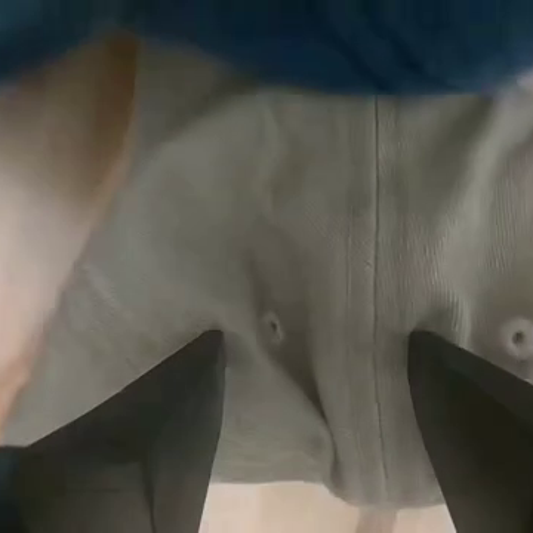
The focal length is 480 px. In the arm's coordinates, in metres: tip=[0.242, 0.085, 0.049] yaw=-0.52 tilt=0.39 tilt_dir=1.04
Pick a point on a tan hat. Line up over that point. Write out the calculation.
Tan hat: at (399, 282)
Spot straight below the gripper: (313, 340)
Gap right in the picture ≈ 0.022 m
Gap up in the picture ≈ 0.016 m
Picture right, in the arm's axes = (cos(yaw), sin(yaw)) = (cos(-0.52), sin(-0.52)) = (0.868, -0.497)
Picture up, in the arm's axes = (-sin(yaw), cos(yaw)) = (0.497, 0.868)
Move = gap right × picture right + gap up × picture up = 0.022 × (0.868, -0.497) + 0.016 × (0.497, 0.868) = (0.027, 0.003) m
New position = tip + move = (0.242, 0.085) + (0.027, 0.003) = (0.269, 0.088) m
Distance to move = √(0.027² + 0.003²) = 0.027 m
Lined up before the move (within 0.02 m)? 0.027 ≥ 0.02, so no
